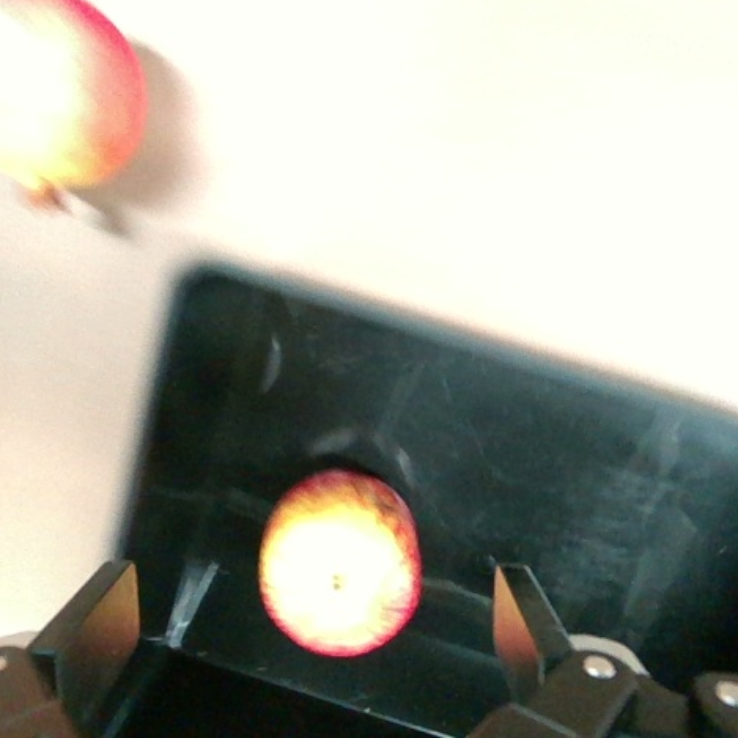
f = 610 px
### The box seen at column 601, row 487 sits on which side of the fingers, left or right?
Right.

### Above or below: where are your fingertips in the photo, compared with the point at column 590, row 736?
Above.

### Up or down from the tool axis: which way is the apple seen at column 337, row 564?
Down.

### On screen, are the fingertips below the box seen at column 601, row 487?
Yes.

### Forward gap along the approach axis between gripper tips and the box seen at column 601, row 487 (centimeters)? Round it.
14cm.

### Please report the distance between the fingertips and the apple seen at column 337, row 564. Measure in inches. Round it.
3in.

